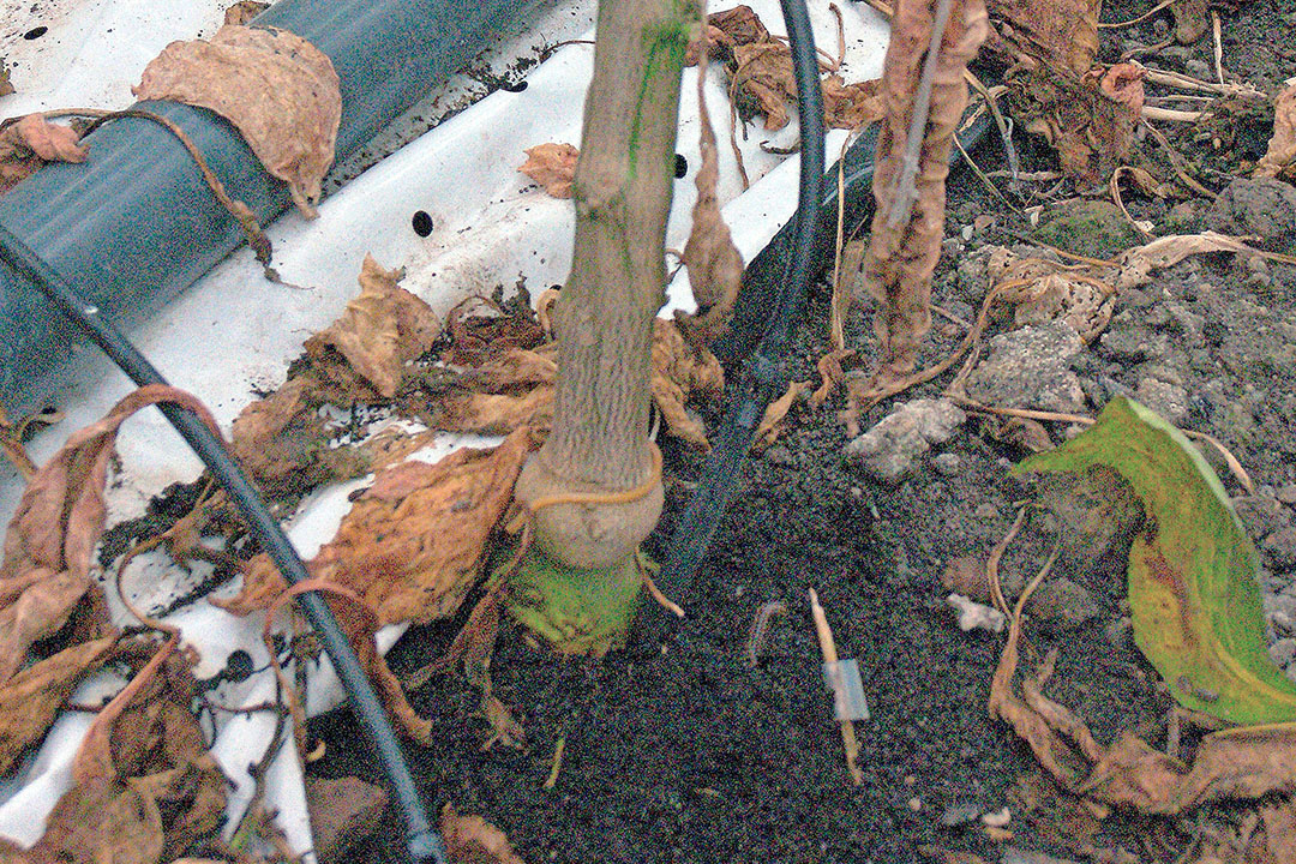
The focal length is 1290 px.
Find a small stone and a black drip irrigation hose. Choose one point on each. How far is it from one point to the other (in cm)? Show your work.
Small stone: pixel (904, 438), depth ~ 49.0 cm
Black drip irrigation hose: pixel (777, 327), depth ~ 40.3 cm
Difference across the image ~ 6.7 cm
Depth difference = 49.0 - 40.3 = 8.7 cm
Distance = sqrt(difference across the image**2 + depth difference**2) = sqrt(6.7**2 + 8.7**2) = 11.0 cm
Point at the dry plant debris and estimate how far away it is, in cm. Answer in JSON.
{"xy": [411, 537], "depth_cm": 42.2}
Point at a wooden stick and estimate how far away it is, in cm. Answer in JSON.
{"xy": [831, 658], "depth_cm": 42.7}
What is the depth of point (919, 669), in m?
0.431
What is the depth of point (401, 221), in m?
0.535
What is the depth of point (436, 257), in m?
0.536
